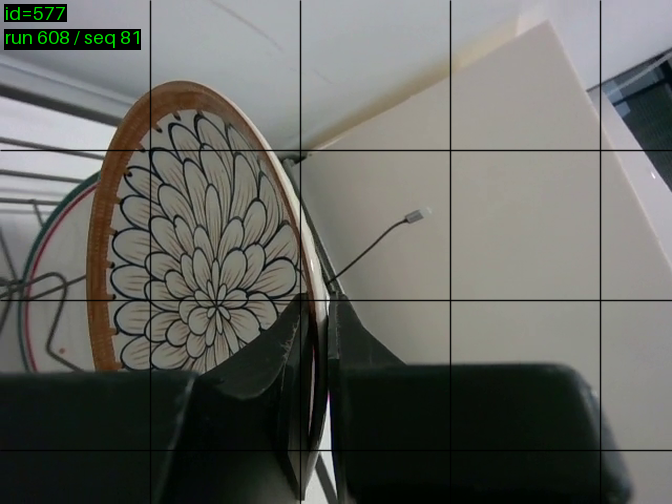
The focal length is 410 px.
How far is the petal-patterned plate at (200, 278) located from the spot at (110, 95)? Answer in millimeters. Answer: 416 mm.
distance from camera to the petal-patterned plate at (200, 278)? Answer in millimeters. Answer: 196 mm.
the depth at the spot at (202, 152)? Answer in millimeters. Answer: 178 mm.
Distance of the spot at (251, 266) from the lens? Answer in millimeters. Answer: 174 mm.
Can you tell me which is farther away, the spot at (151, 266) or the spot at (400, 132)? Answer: The spot at (400, 132).
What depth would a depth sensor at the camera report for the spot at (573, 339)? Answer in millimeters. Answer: 795 mm.
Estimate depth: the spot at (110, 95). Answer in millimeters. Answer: 492 mm.
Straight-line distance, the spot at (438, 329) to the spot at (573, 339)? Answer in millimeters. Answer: 262 mm.
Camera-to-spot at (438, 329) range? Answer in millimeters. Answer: 898 mm.
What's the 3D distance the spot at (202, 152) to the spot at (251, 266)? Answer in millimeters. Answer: 54 mm.
